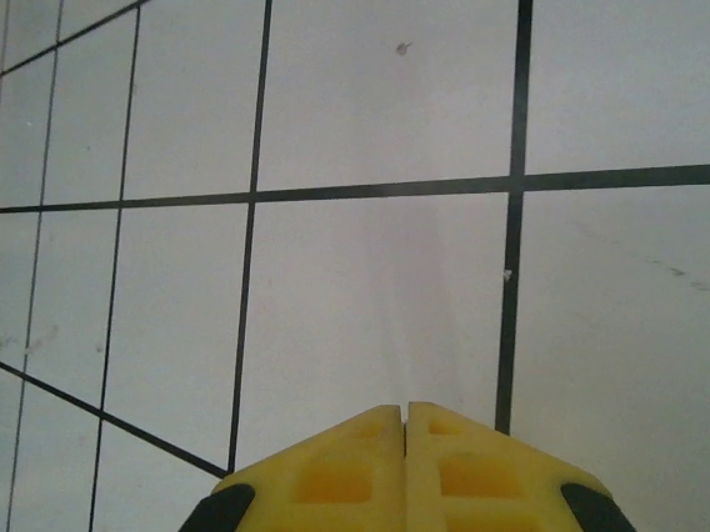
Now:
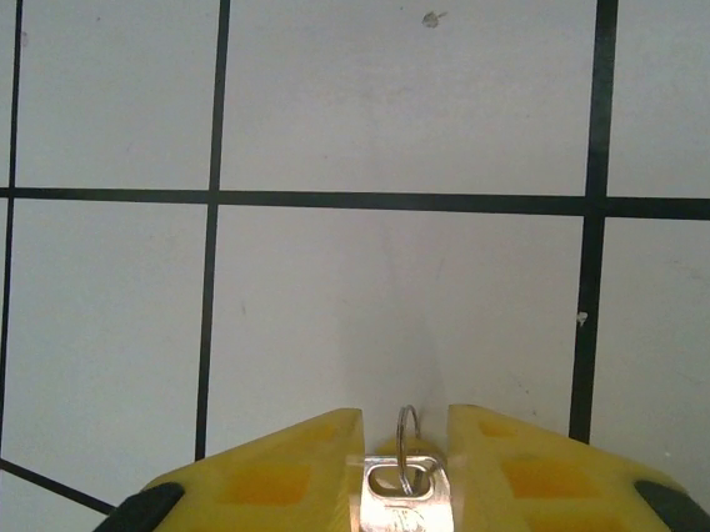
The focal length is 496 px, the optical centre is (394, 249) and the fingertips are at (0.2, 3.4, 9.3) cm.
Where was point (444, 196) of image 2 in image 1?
[409, 184]
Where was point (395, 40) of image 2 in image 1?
[377, 66]
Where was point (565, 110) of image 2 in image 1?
[495, 110]
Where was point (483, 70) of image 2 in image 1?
[437, 84]
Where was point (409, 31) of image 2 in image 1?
[387, 59]
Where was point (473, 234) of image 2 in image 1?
[429, 212]
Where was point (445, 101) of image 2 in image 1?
[411, 110]
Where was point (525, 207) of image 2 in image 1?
[466, 188]
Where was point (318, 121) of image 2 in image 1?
[324, 132]
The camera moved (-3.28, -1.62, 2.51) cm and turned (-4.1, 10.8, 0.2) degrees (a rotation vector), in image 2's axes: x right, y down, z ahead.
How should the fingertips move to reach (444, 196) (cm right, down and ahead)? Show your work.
Same point in image 1: (409, 184)
Lens distortion: small
Corrected for the turn = (409, 184) rotated by (4.1, -10.8, -0.2) degrees = (314, 146)
Parallax in x = 314 - 444 = -130 px
Pixels from centre = 314 - 394 = -80 px
Depth = (focal length * move right - pixels from centre * move ahead) / parallax = (496 * (-3.28) - (-80) * 2.51) / (-130) = (-1626.88 - (-200.8)) / (-130) = -1426.08 / (-130) = 11.0 cm
Right of the camera = (x - centre x) * depth / focal length = (444 - 394) * 11.0 / 496 = 1.1 cm
Down from the camera = (y - centre y) * depth / focal length = (196 - 249) * 11.0 / 496 = -1.2 cm
Offset = (right, down, depth) - fingertips = (1.1, -1.2, 11.0) - (0.2, 3.4, 9.3) = (0.9, -4.6, 1.7) cm
Between the fingers? no
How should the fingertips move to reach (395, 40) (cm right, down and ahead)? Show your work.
Same point in image 1: (377, 66)
Lens distortion: small
Corrected for the turn = (377, 66) rotated by (4.1, -10.8, -0.2) degrees = (279, 19)
Parallax in x = 279 - 395 = -116 px
Pixels from centre = 279 - 394 = -115 px
Depth = (focal length * move right - pixels from centre * move ahead) / parallax = (496 * (-3.28) - (-115) * 2.51) / (-116) = (-1626.88 - (-288.65)) / (-116) = -1338.23 / (-116) = 11.5 cm
Right of the camera = (x - centre x) * depth / focal length = (395 - 394) * 11.5 / 496 = 0.0 cm
Down from the camera = (y - centre y) * depth / focal length = (40 - 249) * 11.5 / 496 = -4.8 cm
Offset = (right, down, depth) - fingertips = (0.0, -4.8, 11.5) - (0.2, 3.4, 9.3) = (-0.2, -8.2, 2.2) cm
Between the fingers? no
